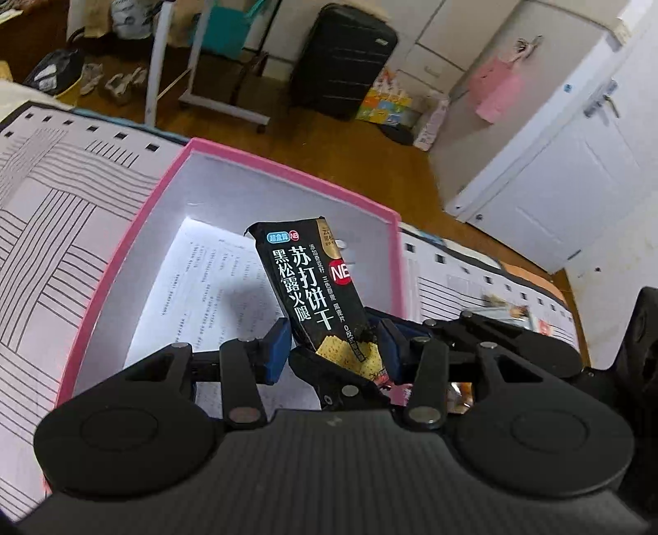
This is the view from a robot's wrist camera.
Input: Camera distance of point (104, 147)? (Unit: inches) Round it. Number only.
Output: 12
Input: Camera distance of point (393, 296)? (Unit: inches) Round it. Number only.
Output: 10
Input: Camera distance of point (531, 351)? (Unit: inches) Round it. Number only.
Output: 5
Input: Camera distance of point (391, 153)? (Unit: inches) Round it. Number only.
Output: 58
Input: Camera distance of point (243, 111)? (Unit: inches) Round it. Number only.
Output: 42
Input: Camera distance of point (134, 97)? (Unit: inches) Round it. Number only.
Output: 37
